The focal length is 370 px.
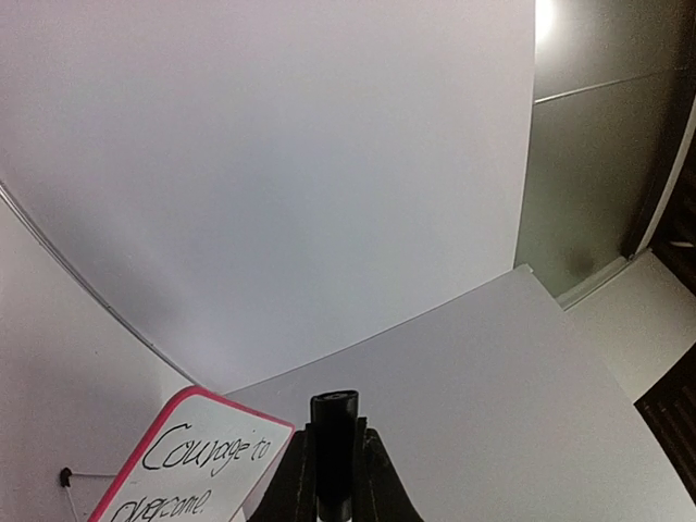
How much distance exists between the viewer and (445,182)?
707 millimetres

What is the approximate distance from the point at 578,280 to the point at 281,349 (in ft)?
4.632

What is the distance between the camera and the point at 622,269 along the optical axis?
149.9cm

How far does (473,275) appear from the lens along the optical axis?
38.32 inches

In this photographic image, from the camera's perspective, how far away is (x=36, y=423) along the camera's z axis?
0.298 meters

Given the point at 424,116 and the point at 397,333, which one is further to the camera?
the point at 397,333

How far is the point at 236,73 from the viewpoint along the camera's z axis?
1.441 ft

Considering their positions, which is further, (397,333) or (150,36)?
(397,333)

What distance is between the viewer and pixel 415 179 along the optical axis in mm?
677

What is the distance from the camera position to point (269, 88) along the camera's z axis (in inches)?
18.56

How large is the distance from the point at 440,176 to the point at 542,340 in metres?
0.537

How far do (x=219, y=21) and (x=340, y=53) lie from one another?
175mm

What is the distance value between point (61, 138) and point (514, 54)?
74.5 cm

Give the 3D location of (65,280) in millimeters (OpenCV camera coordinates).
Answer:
(-433, 41, 478)

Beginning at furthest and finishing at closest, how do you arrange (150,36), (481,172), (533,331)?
1. (533,331)
2. (481,172)
3. (150,36)

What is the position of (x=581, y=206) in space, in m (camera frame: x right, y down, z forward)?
(0.859, -0.170, 1.113)

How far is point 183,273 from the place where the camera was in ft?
2.065
